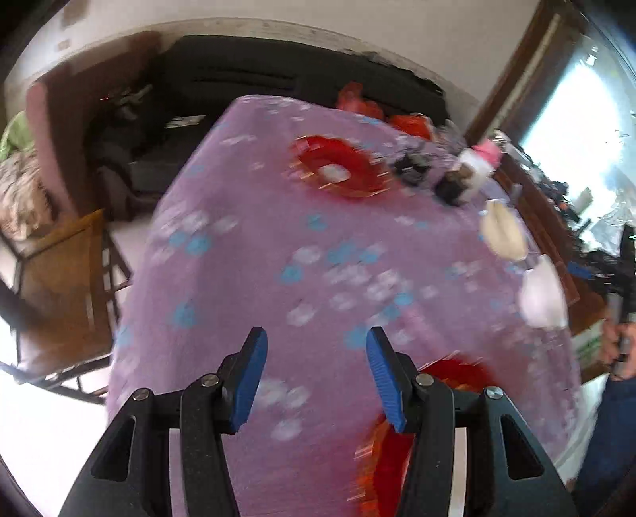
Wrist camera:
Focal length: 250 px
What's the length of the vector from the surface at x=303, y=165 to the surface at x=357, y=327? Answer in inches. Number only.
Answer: 9.7
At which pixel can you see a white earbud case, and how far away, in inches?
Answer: No white earbud case in this image
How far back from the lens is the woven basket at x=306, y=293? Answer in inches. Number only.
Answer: No woven basket in this image
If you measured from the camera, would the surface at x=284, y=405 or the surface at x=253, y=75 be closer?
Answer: surface at x=284, y=405
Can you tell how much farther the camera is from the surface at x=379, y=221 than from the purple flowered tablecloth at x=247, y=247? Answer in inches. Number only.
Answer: 3.7
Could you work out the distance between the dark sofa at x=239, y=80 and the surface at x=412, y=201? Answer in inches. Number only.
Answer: 48.7
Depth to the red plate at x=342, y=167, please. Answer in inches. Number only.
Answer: 15.8
